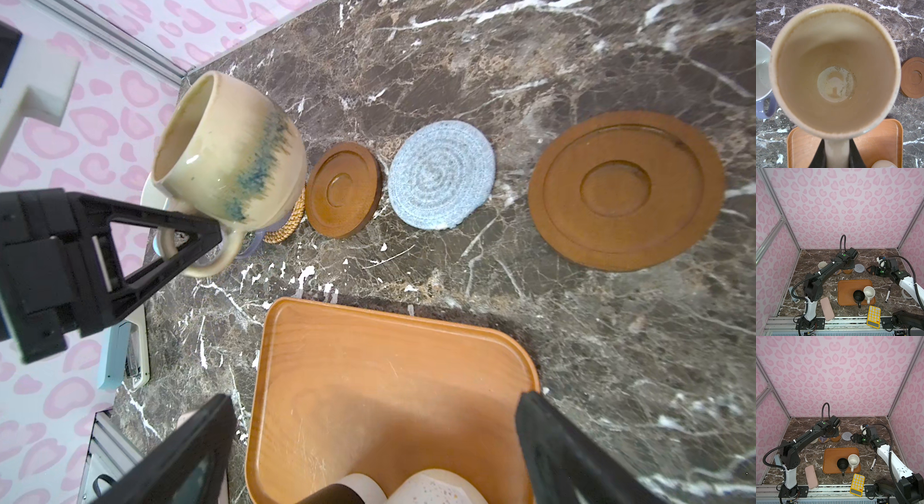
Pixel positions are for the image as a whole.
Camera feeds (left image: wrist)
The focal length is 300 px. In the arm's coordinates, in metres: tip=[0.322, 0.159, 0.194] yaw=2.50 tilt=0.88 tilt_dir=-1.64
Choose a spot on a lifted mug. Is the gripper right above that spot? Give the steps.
Lifted mug: pixel (227, 158)
Spot straight below the gripper: (491, 352)
Offset right in the image ≈ -0.108 m
Offset up in the image ≈ 0.116 m
Image right, in the arm's axes = (cos(yaw), sin(yaw)) = (cos(2.50), sin(2.50)) = (-0.801, 0.598)
Image up, in the arm's axes = (-sin(yaw), cos(yaw)) = (-0.598, -0.801)
Move = offset right × image right + offset up × image up = -0.108 × (-0.801, 0.598) + 0.116 × (-0.598, -0.801) = (0.017, -0.158) m
Target = tip + move = (0.322, 0.159) + (0.017, -0.158) = (0.339, 0.001) m
Length of the move = √(0.017² + (-0.158)²) = 0.159 m
Lined up (within 0.02 m)? 0.159 ≥ 0.02, so no
